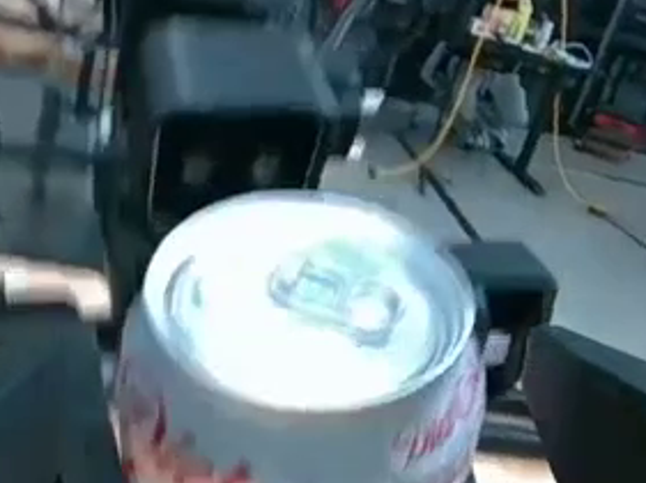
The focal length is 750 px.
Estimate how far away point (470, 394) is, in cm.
11.9
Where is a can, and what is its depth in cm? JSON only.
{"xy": [297, 431], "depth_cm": 10.7}
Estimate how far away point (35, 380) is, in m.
0.09
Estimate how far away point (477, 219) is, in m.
3.58
